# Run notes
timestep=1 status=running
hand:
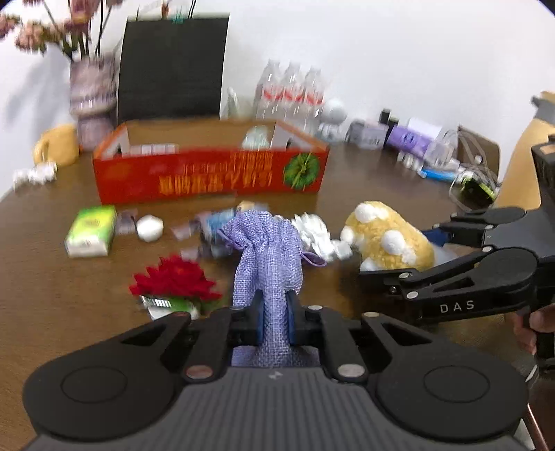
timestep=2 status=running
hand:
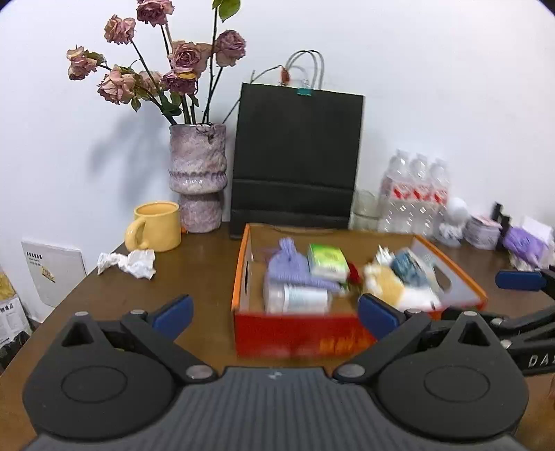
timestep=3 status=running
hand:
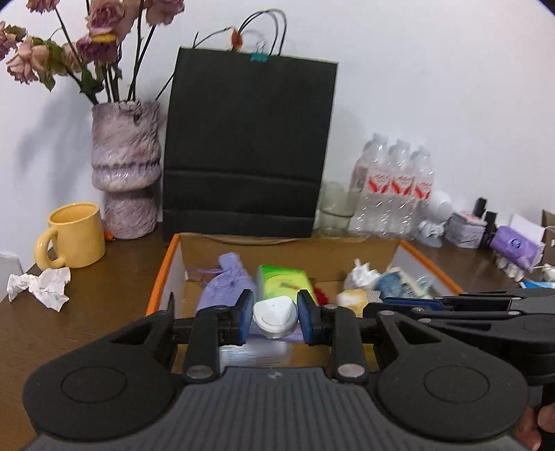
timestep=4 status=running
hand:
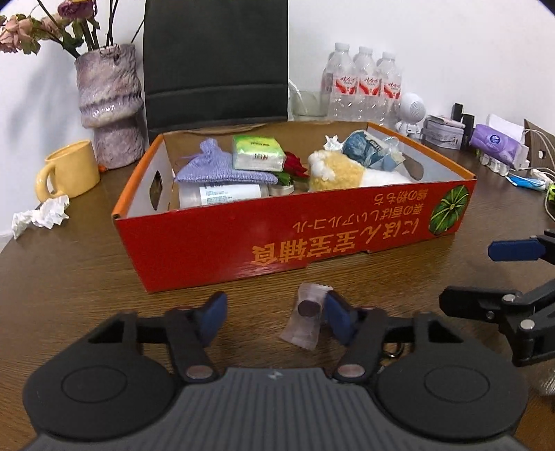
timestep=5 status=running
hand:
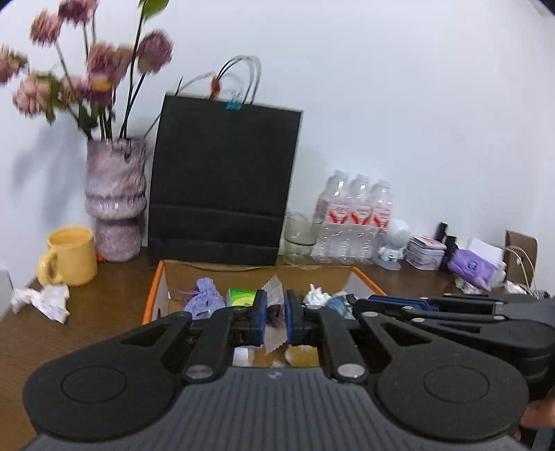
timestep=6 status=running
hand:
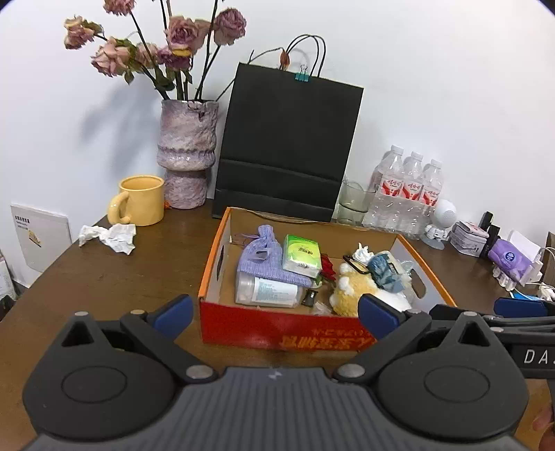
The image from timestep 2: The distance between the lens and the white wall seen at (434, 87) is 51.7 cm.
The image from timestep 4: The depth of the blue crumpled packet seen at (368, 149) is 27.2 cm.
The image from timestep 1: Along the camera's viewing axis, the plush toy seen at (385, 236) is 18.7 cm out.
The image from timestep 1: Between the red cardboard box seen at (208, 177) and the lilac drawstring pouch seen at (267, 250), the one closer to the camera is the lilac drawstring pouch.
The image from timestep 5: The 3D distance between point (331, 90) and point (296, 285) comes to 43.6 cm.
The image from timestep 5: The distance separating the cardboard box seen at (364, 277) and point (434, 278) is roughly 37.0 cm.
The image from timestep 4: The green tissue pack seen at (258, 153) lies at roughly 24.0 cm from the camera.
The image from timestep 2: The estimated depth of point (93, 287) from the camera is 33.6 cm.
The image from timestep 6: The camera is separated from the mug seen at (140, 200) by 43.2 cm.
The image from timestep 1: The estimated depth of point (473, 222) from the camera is 18.6 cm.
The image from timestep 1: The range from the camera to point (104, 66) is 41.1 cm.
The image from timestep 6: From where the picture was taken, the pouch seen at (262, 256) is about 35.0 cm away.
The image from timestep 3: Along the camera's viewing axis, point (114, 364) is 5.4 cm out.
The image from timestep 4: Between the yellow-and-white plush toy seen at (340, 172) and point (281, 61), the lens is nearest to the yellow-and-white plush toy seen at (340, 172).
